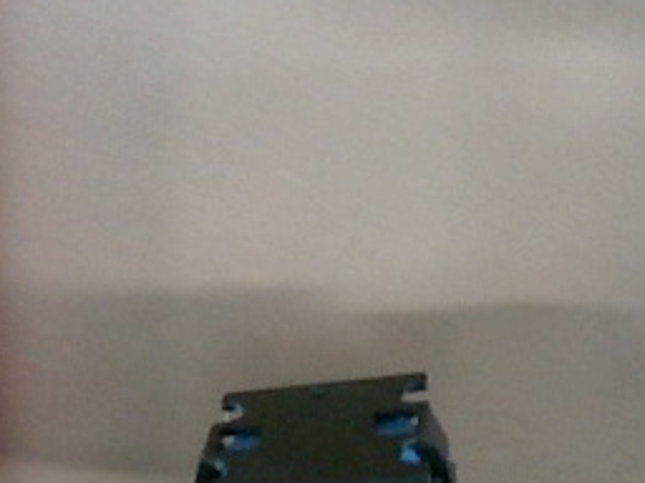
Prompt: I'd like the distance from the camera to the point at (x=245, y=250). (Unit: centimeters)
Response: 18.8 cm

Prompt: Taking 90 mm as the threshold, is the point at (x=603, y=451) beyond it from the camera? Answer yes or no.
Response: yes

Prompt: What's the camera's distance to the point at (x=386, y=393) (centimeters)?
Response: 14.7 cm

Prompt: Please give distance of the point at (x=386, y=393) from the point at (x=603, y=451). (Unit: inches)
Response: 2.8 in

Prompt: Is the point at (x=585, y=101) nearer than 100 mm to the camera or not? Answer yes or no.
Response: no

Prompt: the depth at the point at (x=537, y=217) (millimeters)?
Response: 180 mm

